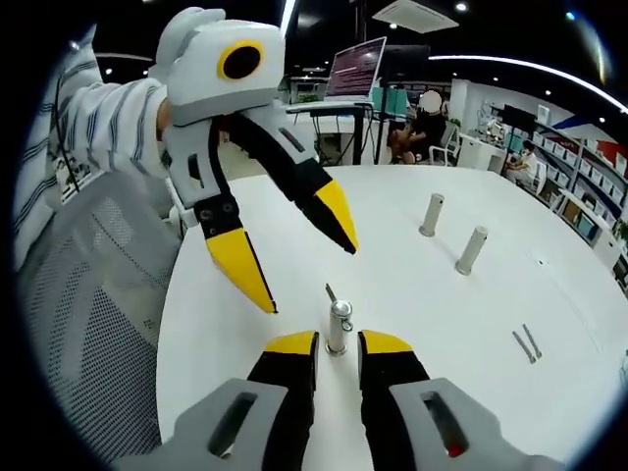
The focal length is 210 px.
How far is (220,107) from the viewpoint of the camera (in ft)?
0.320

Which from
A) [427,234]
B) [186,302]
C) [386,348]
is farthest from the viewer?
[427,234]

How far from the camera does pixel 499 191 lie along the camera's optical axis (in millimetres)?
514

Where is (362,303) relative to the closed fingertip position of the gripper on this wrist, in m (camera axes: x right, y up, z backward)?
(0.031, -0.001, -0.072)

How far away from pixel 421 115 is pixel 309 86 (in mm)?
3921

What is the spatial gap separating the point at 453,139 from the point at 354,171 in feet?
10.835

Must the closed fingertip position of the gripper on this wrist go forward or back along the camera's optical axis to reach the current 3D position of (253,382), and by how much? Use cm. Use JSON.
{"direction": "back", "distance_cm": 6.5}

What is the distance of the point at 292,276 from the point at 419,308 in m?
0.140

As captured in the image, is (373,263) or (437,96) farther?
(437,96)

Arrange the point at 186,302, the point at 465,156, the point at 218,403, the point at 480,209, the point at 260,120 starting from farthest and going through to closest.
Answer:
the point at 465,156 > the point at 480,209 > the point at 186,302 > the point at 260,120 > the point at 218,403

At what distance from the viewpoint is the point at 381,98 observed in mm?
1476

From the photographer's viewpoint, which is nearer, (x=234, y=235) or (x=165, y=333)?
(x=234, y=235)

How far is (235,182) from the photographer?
0.447 m

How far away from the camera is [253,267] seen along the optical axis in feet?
0.319

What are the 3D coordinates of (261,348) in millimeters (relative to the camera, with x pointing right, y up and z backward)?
(-57, -93, -156)

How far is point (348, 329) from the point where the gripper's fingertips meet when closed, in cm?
1.1

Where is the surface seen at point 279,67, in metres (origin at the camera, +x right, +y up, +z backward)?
(-0.030, 0.108, -0.094)

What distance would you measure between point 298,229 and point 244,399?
256 mm

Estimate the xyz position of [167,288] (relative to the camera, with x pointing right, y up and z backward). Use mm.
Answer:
(-220, -67, -218)

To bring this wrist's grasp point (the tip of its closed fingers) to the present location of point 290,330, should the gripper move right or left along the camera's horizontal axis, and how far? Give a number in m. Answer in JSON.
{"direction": "left", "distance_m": 0.037}

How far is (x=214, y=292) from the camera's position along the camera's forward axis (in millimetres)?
201

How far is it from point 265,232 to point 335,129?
1852 mm

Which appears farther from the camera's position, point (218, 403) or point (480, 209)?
point (480, 209)

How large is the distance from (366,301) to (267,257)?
129mm

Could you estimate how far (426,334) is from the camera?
166 millimetres

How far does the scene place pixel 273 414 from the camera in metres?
0.045

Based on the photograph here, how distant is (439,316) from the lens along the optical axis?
18.1cm
